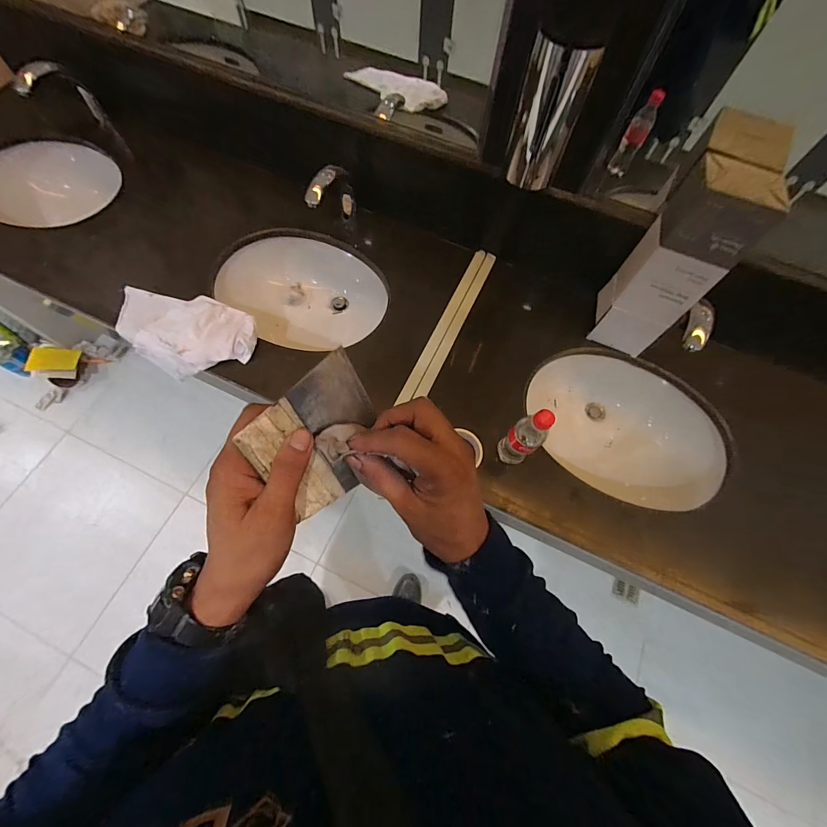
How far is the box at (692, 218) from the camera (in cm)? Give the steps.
Edge pixels: (780, 122), (621, 352)
True size: about 54.1 cm
Size in pixels = sqrt((780 - 621)^2 + (352 - 122)^2) = 280 px
Focal length: about 360 px
Distance from the camera = focal length * true size / size in pixels = 360 * 54.1 / 280 = 69.6 cm
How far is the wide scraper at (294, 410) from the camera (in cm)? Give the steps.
Edge pixels: (258, 476), (363, 386)
True size: about 10.6 cm
Size in pixels = sqrt((363 - 258)^2 + (476 - 386)^2) = 138 px
Distance from the camera = focal length * true size / size in pixels = 360 * 10.6 / 138 = 27.7 cm
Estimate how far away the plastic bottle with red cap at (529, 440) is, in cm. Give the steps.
Edge pixels: (500, 460), (552, 412)
True size: about 12.5 cm
Size in pixels = sqrt((552 - 500)^2 + (460 - 412)^2) = 71 px
Distance from the camera = focal length * true size / size in pixels = 360 * 12.5 / 71 = 63.4 cm
